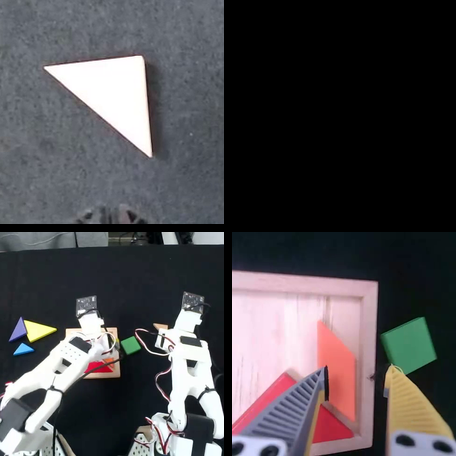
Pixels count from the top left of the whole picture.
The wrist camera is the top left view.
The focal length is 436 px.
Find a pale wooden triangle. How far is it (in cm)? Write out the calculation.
Pixel: (112, 95)
Endpoints: (97, 113), (143, 58)
Apparent size = sqrt((143 - 97)^2 + (113 - 58)^2) = 72 px
Physical size: about 2.7 cm
Distance = focal length * physical size / apparent size = 436 * 2.7 / 72 = 16.4 cm
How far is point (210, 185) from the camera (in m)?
0.160
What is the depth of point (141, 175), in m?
0.162
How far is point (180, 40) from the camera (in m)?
0.161
